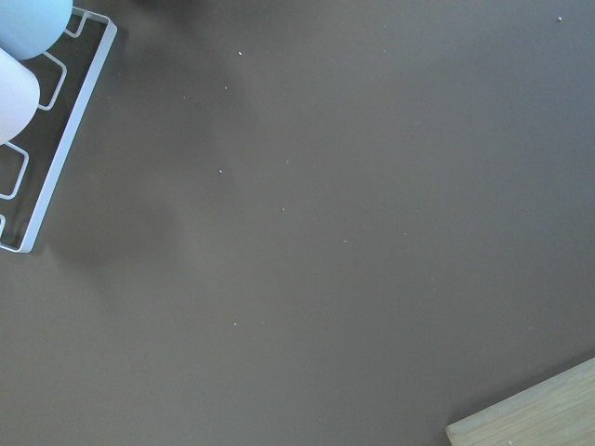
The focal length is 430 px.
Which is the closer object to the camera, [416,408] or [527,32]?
[416,408]

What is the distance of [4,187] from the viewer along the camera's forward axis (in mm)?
395

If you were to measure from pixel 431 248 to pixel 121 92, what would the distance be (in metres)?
0.32

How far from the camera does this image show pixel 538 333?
355 mm

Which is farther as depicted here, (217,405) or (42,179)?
(42,179)

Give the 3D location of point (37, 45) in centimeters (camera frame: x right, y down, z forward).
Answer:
(-18.0, -12.5, 29.7)

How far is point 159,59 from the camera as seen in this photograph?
0.41 metres

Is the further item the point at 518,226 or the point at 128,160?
the point at 128,160

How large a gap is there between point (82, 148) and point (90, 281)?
0.405 feet

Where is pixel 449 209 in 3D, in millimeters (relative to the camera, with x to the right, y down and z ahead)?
(130, -14, 372)

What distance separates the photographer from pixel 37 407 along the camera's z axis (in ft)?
1.24

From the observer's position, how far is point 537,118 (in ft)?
1.23

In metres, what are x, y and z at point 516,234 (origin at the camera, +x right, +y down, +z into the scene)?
(0.185, 0.008, 0.365)

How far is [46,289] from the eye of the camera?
0.39 metres

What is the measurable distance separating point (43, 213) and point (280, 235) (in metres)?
0.22

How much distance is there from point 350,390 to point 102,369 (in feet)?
0.71

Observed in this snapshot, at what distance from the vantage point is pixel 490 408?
0.35m

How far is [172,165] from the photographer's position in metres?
0.39

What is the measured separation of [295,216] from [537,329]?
8.74 inches

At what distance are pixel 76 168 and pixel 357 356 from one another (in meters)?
0.30

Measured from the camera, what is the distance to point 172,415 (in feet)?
1.21
